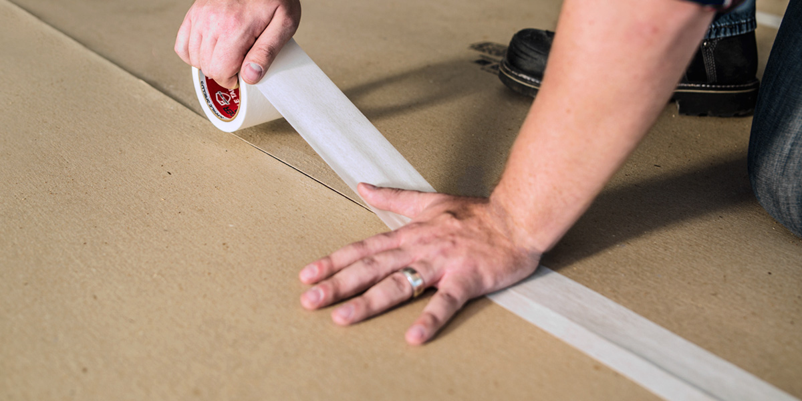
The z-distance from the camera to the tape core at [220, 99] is 26 inches.
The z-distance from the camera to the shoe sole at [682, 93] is 31 inches.
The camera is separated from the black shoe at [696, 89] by 31 inches.
